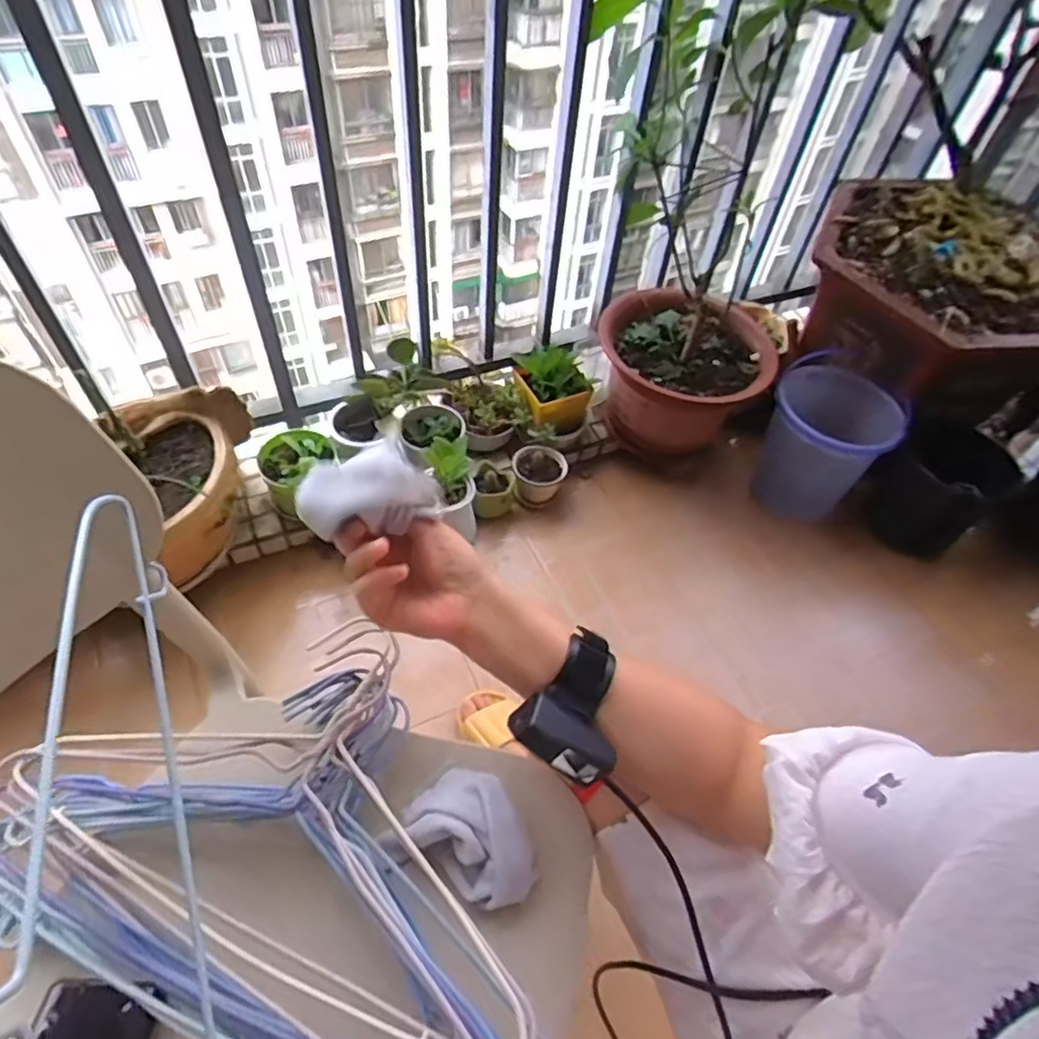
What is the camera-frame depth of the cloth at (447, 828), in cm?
43.4
